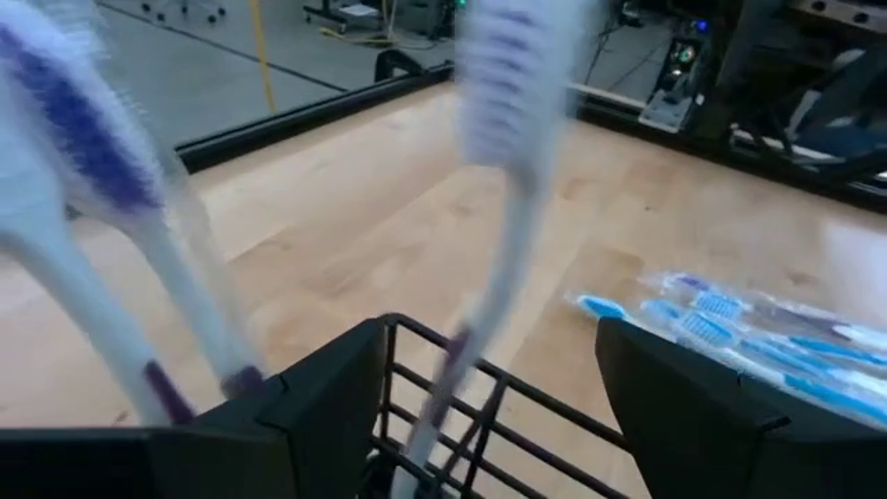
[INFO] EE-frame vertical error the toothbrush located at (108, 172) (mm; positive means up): 45
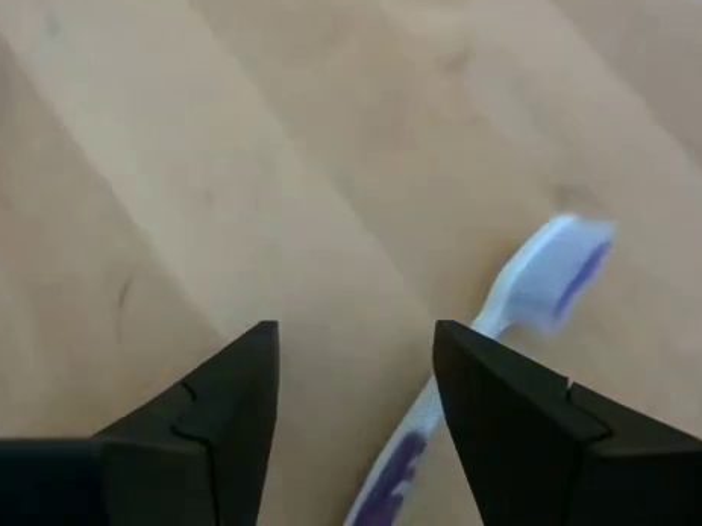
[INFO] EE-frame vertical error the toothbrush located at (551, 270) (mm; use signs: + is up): 12
